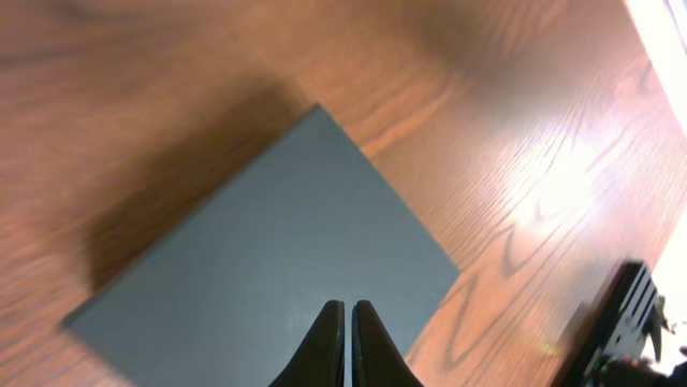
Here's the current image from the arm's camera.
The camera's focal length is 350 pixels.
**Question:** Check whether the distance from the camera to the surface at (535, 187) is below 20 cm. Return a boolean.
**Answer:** false

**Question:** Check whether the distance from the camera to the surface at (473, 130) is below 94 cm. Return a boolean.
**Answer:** true

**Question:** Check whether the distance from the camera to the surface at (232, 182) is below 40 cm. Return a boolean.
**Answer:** true

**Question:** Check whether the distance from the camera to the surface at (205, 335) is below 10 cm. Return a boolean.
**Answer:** false

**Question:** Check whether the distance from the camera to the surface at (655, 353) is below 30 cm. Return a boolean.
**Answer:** false

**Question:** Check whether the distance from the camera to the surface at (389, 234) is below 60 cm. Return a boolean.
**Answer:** true

